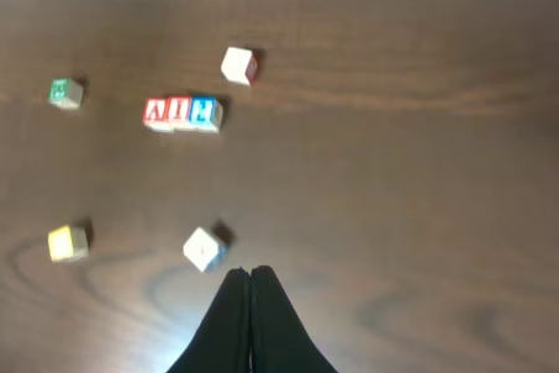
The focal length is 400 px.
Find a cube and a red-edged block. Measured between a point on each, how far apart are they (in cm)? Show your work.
Cube: at (66, 96), depth ≈ 53.2 cm
Red-edged block: at (156, 109), depth ≈ 48.2 cm
Difference across the image ≈ 13.4 cm
Depth difference = 53.2 - 48.2 = 5.0 cm
Total distance = sqrt(difference across the image^2 + depth difference^2) = sqrt(13.4^2 + 5.0^2) = 14.3 cm
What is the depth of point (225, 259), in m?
0.437
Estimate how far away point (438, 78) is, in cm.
42.7
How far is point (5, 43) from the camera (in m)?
0.638
